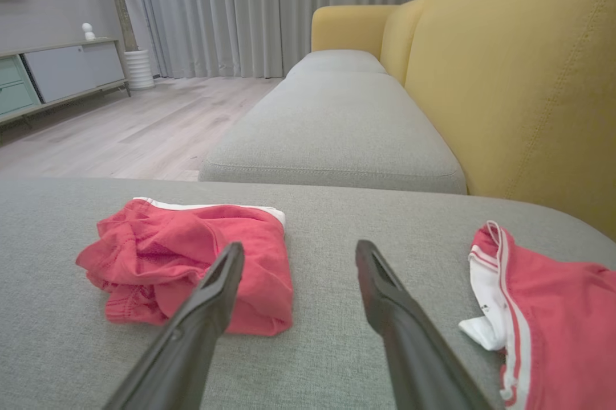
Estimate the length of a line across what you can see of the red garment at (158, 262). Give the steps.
Actual size: about 16.2 cm
Edge pixels: (78, 256), (290, 273)
Apparent size = sqrt((290 - 78)^2 + (273 - 256)^2) = 213 px
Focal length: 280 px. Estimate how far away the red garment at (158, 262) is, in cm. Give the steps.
Depth = focal length * actual size / apparent size = 280 * 16.2 / 213 = 21.3 cm
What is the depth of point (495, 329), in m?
0.187
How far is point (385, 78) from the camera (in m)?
1.203
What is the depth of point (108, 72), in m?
2.459
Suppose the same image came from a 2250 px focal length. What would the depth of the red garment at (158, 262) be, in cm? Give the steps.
Depth = focal length * actual size / apparent size = 2250 * 16.2 / 213 = 171.1 cm
